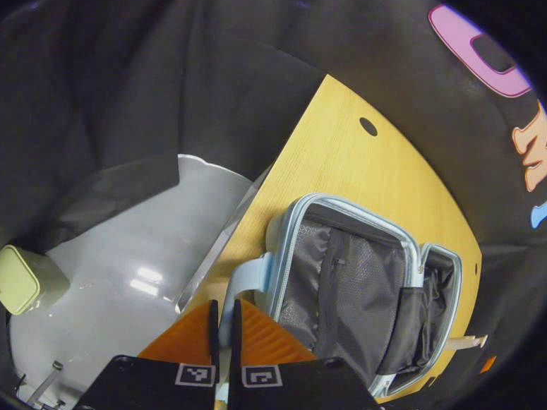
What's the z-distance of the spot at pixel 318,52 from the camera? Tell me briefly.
Close to 16.8 inches.
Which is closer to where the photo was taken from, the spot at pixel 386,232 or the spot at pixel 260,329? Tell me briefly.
Should be the spot at pixel 260,329.
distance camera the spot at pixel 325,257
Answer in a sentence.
That's 9.1 inches.
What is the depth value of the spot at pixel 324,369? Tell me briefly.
About 2.7 inches from the camera.
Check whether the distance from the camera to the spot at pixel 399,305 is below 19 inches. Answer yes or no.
yes
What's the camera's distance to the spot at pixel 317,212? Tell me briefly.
8.9 inches or so.
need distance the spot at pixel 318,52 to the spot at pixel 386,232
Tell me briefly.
Best guess: 19.2 inches.
